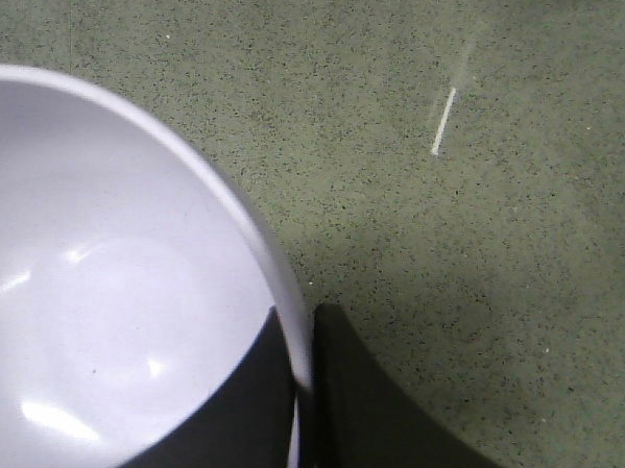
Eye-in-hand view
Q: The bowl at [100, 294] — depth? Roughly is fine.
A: About 16 cm from the camera.
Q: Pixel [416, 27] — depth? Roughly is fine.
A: About 50 cm from the camera.
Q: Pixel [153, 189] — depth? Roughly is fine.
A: About 14 cm from the camera.
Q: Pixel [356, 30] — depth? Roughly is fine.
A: About 49 cm from the camera.
